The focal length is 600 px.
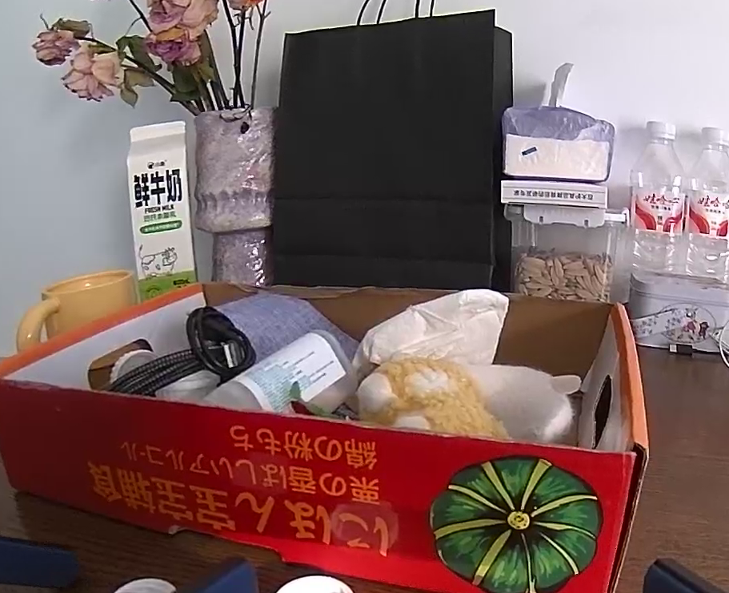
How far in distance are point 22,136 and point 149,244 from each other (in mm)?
584

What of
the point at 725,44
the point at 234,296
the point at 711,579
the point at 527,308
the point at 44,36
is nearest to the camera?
the point at 711,579

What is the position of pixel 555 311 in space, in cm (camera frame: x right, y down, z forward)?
(12.7, 0.8, 38.5)

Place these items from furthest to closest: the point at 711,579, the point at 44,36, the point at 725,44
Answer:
1. the point at 44,36
2. the point at 725,44
3. the point at 711,579

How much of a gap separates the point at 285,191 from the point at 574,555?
0.563 m

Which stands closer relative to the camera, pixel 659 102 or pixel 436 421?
pixel 436 421

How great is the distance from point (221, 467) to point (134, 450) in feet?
0.156

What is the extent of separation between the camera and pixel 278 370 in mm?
278

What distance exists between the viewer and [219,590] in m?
0.104

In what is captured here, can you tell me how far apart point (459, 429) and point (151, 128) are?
61.1 centimetres

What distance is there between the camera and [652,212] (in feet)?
1.871

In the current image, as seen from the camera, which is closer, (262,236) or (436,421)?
(436,421)

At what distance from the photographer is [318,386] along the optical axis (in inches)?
11.35

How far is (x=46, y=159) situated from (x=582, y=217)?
937mm

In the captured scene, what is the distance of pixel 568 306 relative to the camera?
1.250 ft

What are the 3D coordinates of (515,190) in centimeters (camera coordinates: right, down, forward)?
(13.4, -10.0, 52.6)

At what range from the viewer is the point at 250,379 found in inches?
10.54

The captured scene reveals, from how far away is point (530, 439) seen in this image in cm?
28.4

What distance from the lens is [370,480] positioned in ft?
0.654

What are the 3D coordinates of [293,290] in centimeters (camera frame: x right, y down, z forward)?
(-5.4, -0.5, 45.2)

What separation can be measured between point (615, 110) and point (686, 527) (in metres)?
0.515

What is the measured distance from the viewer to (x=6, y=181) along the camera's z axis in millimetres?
1042
